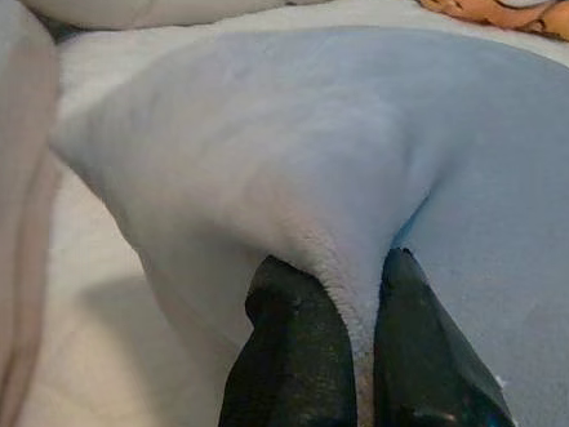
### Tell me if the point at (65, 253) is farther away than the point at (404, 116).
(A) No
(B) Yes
B

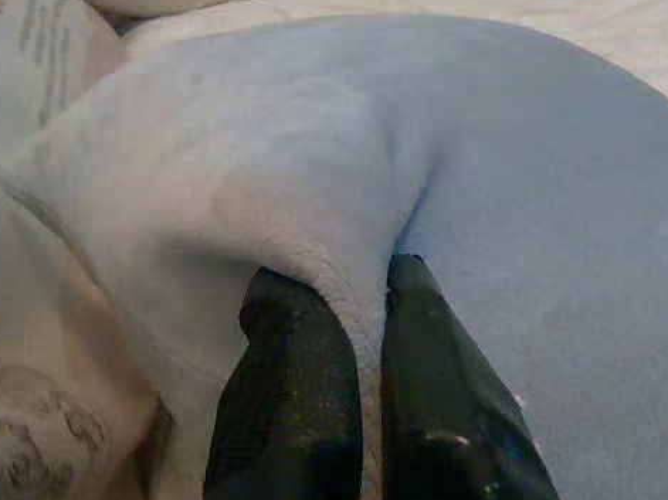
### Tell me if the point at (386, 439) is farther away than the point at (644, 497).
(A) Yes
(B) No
B

